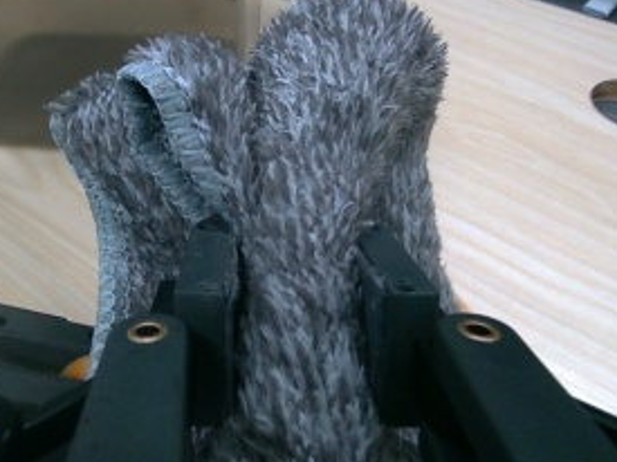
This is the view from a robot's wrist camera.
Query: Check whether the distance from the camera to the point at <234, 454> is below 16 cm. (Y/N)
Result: Y
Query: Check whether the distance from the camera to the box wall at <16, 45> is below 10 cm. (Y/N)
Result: N
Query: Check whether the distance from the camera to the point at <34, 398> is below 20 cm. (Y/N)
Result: Y
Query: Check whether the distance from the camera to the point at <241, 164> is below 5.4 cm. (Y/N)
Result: N
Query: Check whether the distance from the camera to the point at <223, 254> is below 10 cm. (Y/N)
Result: Y
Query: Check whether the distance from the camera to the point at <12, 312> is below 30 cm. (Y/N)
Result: Y
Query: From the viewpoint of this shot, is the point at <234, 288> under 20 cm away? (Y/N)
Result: Y
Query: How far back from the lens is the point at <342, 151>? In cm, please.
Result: roughly 8.8 cm
